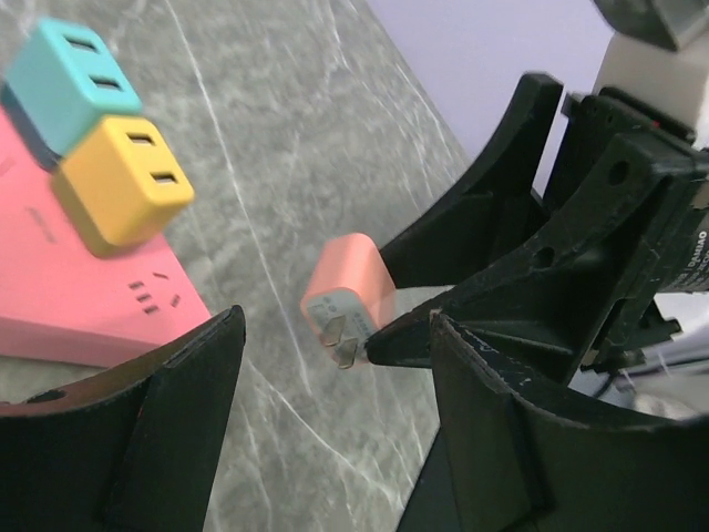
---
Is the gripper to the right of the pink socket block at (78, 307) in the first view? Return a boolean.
true
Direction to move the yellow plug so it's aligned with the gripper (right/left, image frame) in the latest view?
right
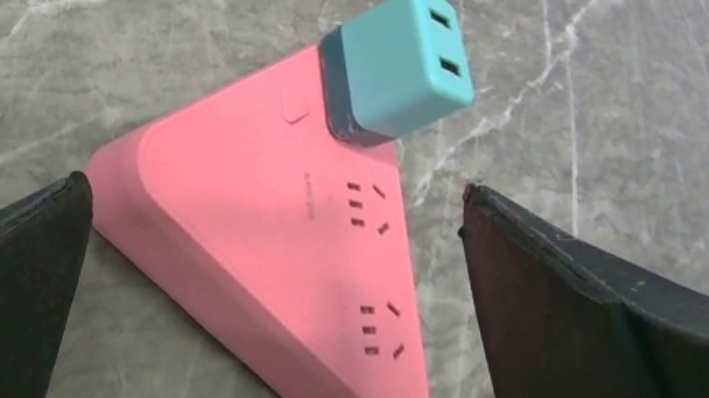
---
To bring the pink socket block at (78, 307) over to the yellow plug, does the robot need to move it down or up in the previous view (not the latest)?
up
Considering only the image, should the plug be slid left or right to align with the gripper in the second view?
left
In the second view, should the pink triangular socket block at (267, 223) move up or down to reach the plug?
up
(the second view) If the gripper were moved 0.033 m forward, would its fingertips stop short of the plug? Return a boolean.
true
